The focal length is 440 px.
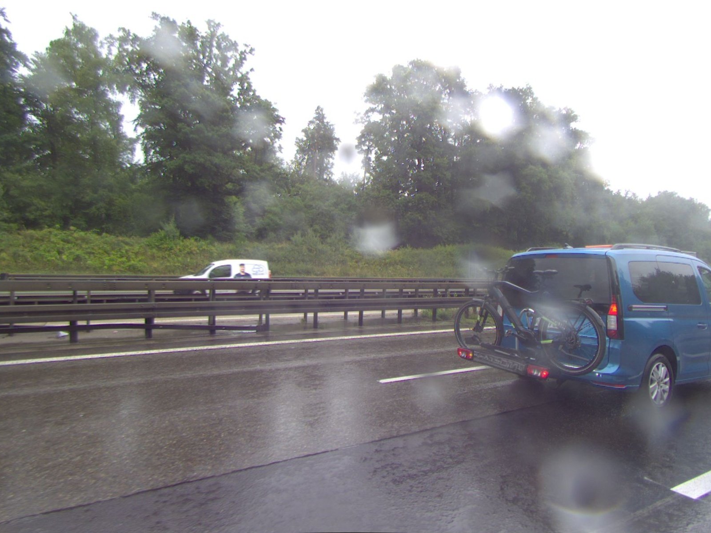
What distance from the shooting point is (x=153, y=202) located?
162 feet

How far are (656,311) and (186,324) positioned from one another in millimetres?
8526

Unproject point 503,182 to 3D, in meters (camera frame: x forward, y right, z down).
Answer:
(60.32, 20.35, -11.06)

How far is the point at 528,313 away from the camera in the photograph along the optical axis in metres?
4.54

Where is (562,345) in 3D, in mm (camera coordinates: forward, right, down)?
(4538, 2149, 791)

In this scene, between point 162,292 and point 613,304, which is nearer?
point 613,304

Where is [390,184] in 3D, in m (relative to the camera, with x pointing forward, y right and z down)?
(54.37, 4.38, -9.81)

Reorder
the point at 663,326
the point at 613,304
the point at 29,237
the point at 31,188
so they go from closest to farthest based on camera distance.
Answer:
the point at 613,304 < the point at 663,326 < the point at 29,237 < the point at 31,188

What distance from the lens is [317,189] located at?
5706 cm

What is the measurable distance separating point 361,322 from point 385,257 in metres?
33.2

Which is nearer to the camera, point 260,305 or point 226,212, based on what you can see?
point 260,305

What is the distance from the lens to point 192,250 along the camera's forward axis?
1394 inches

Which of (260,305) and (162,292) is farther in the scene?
(162,292)

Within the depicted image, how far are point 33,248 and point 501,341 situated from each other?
34.1 m

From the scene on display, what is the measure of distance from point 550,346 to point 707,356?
2.78 m

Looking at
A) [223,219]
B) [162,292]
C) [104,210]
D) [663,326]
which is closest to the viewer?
[663,326]

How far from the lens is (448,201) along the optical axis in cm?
5704

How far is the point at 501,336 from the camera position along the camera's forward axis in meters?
4.90

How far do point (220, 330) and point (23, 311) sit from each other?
3.64m

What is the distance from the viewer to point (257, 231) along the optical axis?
5573 cm

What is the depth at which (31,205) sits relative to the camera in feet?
122

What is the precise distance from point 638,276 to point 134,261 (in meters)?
33.3

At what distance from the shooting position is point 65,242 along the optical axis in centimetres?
3073
